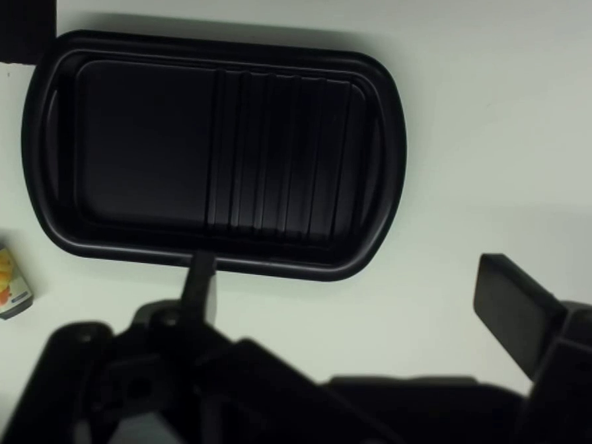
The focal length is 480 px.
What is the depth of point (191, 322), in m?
0.115
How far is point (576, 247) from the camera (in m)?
0.345
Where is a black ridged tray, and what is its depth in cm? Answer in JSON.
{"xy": [216, 152], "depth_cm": 33.8}
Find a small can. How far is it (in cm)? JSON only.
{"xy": [0, 281], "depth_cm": 35.3}
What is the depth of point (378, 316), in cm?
36.6
